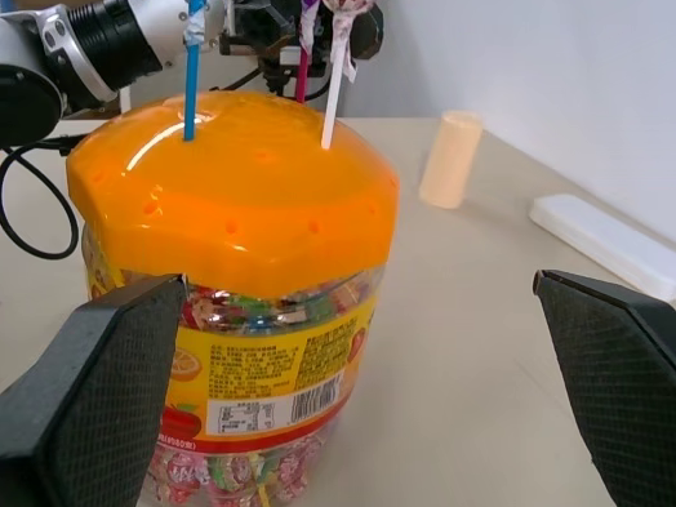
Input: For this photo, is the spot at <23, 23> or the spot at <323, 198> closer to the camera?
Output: Comparing how far the spot at <23, 23> and the spot at <323, 198> are from the camera, the nearer is the spot at <323, 198>.
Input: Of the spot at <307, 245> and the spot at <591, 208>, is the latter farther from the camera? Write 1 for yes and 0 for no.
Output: 1
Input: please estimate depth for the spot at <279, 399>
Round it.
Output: The z-distance from the camera to the spot at <279, 399> is 8 inches.
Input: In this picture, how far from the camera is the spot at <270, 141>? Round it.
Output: Seen from the camera, the spot at <270, 141> lies at a depth of 8 inches.
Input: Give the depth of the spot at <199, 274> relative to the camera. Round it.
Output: The distance between the lens and the spot at <199, 274> is 7 inches.
